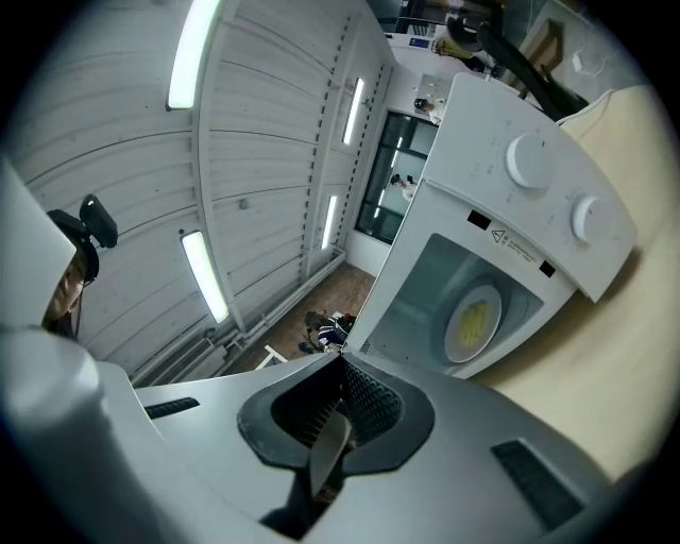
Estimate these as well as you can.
Query: How far away from the viewer does point [457, 248] sit (inches)?
Result: About 14.8 inches.
